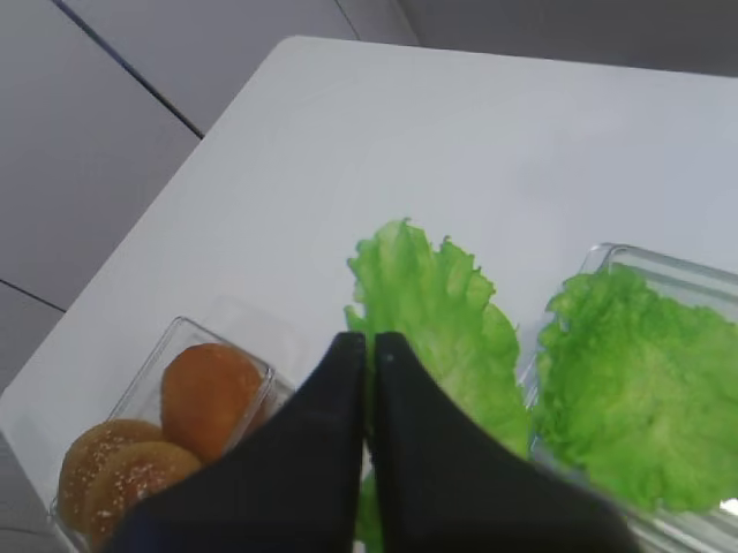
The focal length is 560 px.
Distance, the point at [534, 275] to the point at [714, 497]? Use centimetres.
=> 18.0 cm.
Distance, the point at [706, 318] to the point at [539, 181]? Use centimetres.
=> 17.9 cm.
Distance, the point at [652, 46] to the point at [514, 280]? Use centimetres.
=> 59.9 cm.
I'm trying to figure out if the point at [679, 533] or the point at [514, 280] is closer to the camera. Which?
=> The point at [679, 533].
The point at [714, 497] and the point at [539, 181]: which is further from the camera?
=> The point at [539, 181].
Need depth of the point at [706, 318] from the camera. Use centimetres.
=> 31.0 cm.
What's the camera depth reading for the point at [652, 46]? Use centimetres.
=> 82.4 cm.
